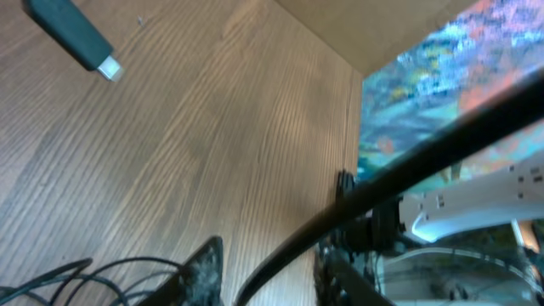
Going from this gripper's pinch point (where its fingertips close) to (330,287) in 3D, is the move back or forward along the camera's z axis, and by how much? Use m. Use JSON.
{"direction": "back", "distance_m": 0.022}

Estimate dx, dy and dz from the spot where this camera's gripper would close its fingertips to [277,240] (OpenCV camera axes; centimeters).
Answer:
(0.9, 11.6, 38.4)

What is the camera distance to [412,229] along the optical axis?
0.381 m

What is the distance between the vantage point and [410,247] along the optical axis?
0.410 meters

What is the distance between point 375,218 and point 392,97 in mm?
637

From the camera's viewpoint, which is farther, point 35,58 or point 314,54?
point 314,54

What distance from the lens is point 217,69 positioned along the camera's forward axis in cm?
54.7

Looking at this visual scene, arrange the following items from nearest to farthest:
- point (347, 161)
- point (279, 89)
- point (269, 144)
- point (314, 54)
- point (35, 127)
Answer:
point (35, 127) → point (269, 144) → point (279, 89) → point (347, 161) → point (314, 54)

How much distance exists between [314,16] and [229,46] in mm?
313

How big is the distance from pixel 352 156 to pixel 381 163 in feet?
2.104

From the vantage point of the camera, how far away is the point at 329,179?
2.006 feet

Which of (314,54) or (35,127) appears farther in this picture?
(314,54)

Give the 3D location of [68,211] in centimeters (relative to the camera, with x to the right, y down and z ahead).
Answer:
(-24.6, 6.9, 32.9)

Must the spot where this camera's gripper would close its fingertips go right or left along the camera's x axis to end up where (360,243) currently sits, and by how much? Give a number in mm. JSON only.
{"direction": "right", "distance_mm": 146}

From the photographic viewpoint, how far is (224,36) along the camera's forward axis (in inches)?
23.33

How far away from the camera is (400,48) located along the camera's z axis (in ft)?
2.587

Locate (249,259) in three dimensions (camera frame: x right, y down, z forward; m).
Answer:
(-0.037, 0.168, 0.436)

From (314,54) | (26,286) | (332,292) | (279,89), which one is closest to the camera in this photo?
(332,292)

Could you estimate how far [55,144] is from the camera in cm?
34.7

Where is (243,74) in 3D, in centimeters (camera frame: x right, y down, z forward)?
(-6.2, -16.7, 58.4)

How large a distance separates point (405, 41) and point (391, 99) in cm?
23.3

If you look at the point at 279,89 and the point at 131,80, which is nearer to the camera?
the point at 131,80

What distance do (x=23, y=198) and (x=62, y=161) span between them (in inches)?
2.21

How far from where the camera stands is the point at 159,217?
385 millimetres

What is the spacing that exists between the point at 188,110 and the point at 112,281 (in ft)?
0.899

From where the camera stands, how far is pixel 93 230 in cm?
33.6

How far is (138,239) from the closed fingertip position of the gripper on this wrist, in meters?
0.327
